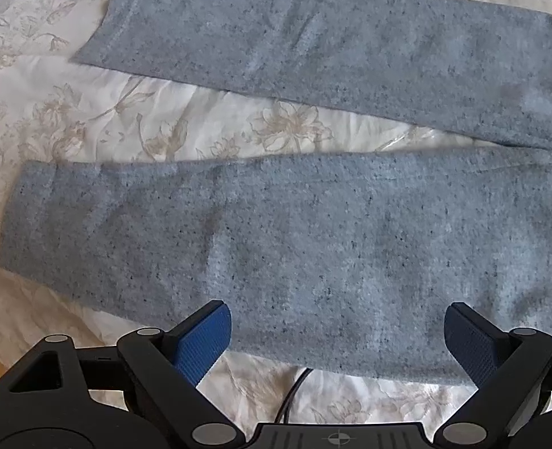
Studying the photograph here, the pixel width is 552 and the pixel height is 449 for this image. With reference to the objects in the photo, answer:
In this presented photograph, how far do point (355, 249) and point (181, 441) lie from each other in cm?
28.1

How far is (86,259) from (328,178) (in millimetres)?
246

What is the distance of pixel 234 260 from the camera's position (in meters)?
0.35

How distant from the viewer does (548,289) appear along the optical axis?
28.3 centimetres

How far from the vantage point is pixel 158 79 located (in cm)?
46.9

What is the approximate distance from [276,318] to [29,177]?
1.182 ft

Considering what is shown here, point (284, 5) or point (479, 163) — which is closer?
point (479, 163)

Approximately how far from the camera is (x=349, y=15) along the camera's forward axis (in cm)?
44.3

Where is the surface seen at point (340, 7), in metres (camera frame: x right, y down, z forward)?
(0.069, -0.256, 0.450)

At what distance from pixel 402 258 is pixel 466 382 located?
110mm

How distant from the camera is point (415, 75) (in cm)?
38.6

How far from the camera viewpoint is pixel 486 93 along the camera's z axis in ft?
1.17

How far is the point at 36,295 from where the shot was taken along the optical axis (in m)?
0.40

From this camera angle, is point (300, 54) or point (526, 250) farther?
point (300, 54)

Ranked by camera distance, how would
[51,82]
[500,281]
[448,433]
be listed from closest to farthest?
[448,433] → [500,281] → [51,82]

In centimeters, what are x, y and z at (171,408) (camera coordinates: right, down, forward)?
(-2.0, 3.4, 7.2)

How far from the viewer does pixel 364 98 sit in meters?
0.39

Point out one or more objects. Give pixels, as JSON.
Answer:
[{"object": "dark cable", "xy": [286, 399]}]
